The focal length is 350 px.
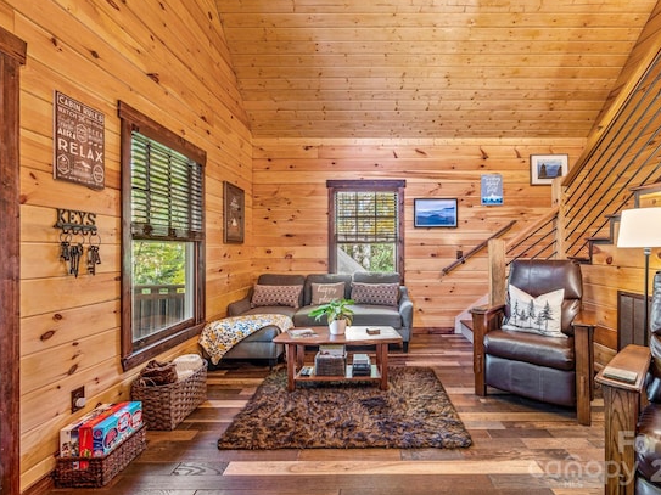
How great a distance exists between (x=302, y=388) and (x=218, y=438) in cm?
85

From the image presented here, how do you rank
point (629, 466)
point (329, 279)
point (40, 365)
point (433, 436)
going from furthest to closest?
point (329, 279), point (433, 436), point (40, 365), point (629, 466)

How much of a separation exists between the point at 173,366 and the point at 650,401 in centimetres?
287

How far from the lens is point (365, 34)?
150 inches

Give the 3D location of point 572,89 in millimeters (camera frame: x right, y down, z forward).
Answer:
(3070, -2002, 4202)

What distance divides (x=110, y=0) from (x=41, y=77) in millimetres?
866

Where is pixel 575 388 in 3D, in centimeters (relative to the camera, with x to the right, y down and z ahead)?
(171, 99, 235)

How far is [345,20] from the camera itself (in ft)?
12.1

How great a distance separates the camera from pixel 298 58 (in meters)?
4.09

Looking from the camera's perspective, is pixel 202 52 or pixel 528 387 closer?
pixel 528 387

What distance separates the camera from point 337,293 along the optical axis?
460cm

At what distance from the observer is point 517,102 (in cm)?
440

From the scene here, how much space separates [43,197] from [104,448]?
1321 millimetres

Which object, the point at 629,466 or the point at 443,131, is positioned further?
the point at 443,131

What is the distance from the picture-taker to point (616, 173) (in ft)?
14.5

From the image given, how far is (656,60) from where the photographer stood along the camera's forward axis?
8.10 feet

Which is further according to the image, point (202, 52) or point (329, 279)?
point (329, 279)

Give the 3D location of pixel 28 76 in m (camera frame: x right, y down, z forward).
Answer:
(-1.45, -0.83, 1.79)

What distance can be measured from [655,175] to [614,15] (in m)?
1.86

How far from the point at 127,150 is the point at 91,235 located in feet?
2.18

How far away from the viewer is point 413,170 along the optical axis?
4999 mm

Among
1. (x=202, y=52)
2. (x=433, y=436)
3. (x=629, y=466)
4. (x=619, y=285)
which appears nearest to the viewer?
(x=629, y=466)

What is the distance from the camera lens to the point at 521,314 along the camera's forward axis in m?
2.81
